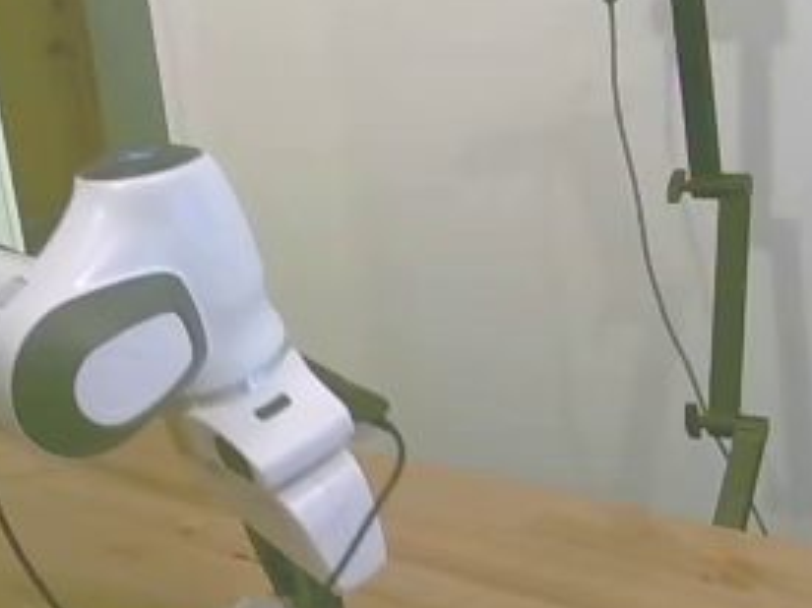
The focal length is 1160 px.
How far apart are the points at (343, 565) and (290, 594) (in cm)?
14.4
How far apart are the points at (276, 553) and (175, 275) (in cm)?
24.0
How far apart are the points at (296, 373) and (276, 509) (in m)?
0.080
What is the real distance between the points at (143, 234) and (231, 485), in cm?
20.0
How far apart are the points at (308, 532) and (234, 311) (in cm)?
12.5
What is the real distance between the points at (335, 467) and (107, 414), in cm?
13.3
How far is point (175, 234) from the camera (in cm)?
60.1
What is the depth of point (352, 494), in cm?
62.8
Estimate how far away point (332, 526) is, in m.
0.623
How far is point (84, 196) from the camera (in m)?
0.603
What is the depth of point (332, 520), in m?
0.623
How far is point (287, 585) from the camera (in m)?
0.758
